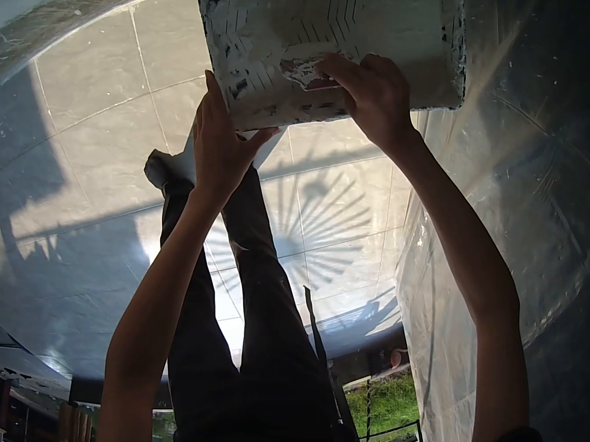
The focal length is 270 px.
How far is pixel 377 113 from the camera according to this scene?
0.273m

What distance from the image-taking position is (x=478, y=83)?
467 mm

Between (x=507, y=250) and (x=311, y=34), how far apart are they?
1.870ft

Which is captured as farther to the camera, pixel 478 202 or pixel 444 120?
pixel 444 120

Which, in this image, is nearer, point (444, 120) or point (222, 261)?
point (444, 120)

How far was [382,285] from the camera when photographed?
4.959 ft

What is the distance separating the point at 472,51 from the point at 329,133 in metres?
0.553

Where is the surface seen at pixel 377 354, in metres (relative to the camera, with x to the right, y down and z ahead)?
(0.678, 1.091, 1.944)

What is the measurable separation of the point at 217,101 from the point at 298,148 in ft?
2.008

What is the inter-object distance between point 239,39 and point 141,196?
2.578 feet

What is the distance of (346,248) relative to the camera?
126.7 cm

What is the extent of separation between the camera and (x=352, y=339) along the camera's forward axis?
6.150 ft

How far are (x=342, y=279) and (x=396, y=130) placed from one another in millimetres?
1206

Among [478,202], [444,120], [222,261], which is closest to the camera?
[478,202]

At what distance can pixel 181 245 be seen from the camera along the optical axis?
281mm

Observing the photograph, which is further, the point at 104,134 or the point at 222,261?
the point at 222,261

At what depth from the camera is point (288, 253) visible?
3.904 ft

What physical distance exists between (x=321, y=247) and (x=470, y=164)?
2.511 ft

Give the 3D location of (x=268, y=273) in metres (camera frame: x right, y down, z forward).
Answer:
(-0.055, 0.110, 0.558)

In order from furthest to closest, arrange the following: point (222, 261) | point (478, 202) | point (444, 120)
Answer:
point (222, 261), point (444, 120), point (478, 202)

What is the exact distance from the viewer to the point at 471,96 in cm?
51.8

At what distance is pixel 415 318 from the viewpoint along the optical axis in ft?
3.553

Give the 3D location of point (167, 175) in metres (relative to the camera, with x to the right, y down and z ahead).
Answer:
(-0.426, -0.151, 0.826)
